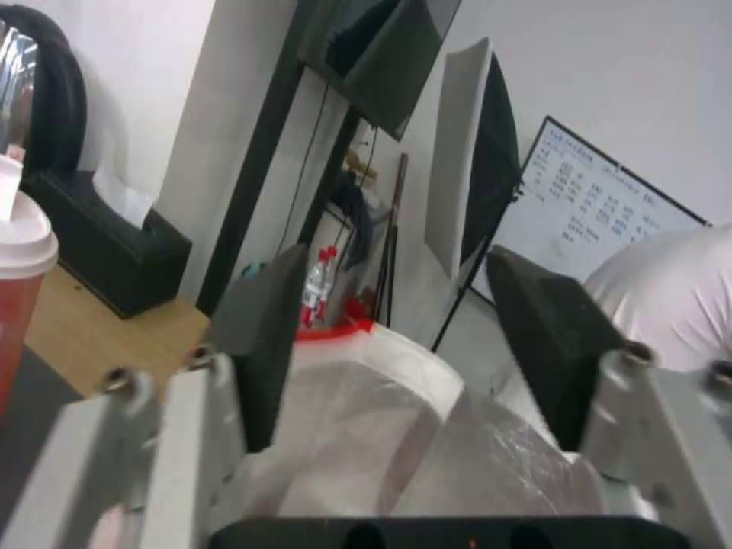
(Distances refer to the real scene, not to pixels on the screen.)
Give me the direct distance from the point at (147, 323) to the point at (104, 85). Answer in a sentence. A straight line from the point at (147, 323) to the point at (104, 85) would be 36.3 cm long.
distance camera the point at (104, 85)
Answer in a sentence. The point at (104, 85) appears at a camera distance of 69.5 cm.
Check if the point at (77, 30) is closer to camera than the point at (120, 264). Answer yes or no. no
How far does the camera sit from the point at (147, 323)? Answer in a sentence. The point at (147, 323) is at a depth of 62.0 cm.
How far into the scene is the point at (682, 120), counting from the camera? Answer in a sentence. The point at (682, 120) lies at roughly 201.9 cm from the camera.
